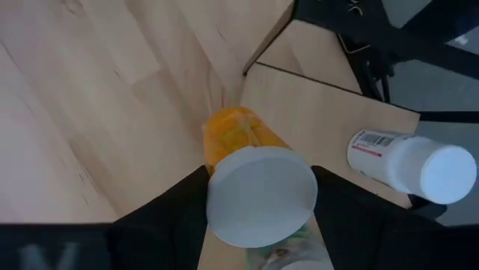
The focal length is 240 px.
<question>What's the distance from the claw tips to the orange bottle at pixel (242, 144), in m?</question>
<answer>roughly 0.021 metres</answer>
